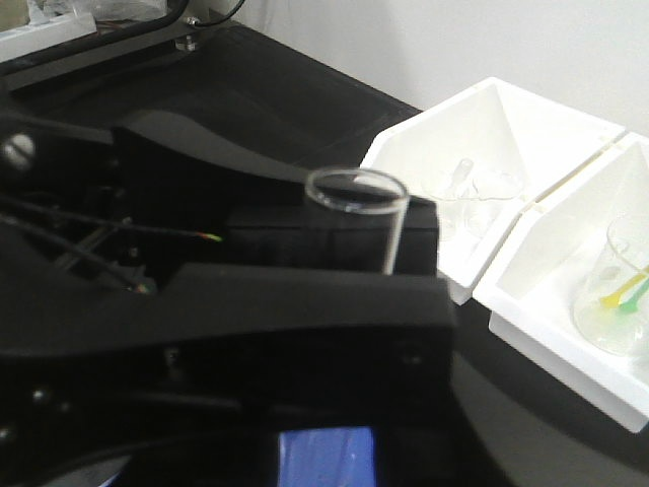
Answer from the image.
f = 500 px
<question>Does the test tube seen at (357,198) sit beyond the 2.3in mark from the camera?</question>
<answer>Yes</answer>
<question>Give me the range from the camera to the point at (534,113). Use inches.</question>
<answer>It's 21.8in away.</answer>
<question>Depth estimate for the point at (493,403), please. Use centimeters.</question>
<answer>Looks like 8.1cm.</answer>
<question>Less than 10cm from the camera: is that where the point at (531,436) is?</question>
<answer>Yes</answer>
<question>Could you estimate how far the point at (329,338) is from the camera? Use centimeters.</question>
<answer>The depth is 6.9cm.</answer>
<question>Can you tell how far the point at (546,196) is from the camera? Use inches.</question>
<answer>I'd estimate 16.6in.</answer>
